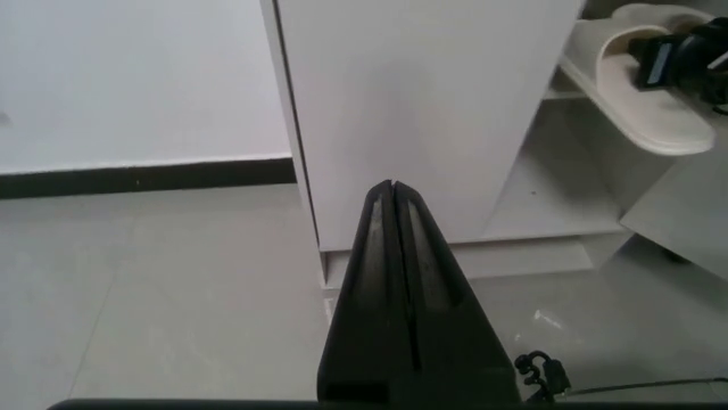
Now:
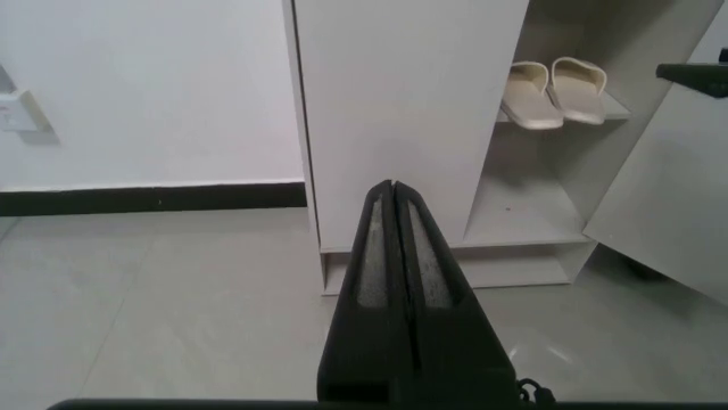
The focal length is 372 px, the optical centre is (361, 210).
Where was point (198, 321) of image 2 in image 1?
[186, 321]
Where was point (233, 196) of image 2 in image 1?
[219, 174]
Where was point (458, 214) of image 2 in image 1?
[480, 208]
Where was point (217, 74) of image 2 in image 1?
[186, 33]
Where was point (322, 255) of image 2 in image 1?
[321, 253]
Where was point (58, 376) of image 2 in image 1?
[35, 386]
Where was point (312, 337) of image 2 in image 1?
[311, 338]
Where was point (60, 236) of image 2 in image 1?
[28, 223]
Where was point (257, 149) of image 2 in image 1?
[242, 122]
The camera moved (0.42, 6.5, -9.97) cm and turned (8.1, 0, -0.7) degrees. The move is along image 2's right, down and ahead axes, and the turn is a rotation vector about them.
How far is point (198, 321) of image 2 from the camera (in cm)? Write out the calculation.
Match in image 1: (186, 321)
Lens distortion: small
Corrected for the turn = (186, 321) rotated by (-8.1, 0, 0.7) degrees = (175, 379)
Shift in y = 379 - 321 = 58 px
Pixels from centre = 379 - 210 = 169 px
Depth = (focal length * move down - pixels from centre * move ahead) / shift = (372 * 6.5 - 169 * (-9.97)) / 58 = (2418 - (-1684.93)) / 58 = 4102.93 / 58 = 70.7 cm
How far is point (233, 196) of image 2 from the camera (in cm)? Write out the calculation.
Match in image 1: (219, 174)
Lens distortion: small
Corrected for the turn = (219, 174) rotated by (-8.1, 0, 0.7) degrees = (220, 225)
Shift in y = 225 - 196 = 29 px
Pixels from centre = 225 - 210 = 15 px
Depth = (focal length * move down - pixels from centre * move ahead) / shift = (372 * 6.5 - 15 * (-9.97)) / 29 = (2418 - (-149.55)) / 29 = 2567.55 / 29 = 88.5 cm
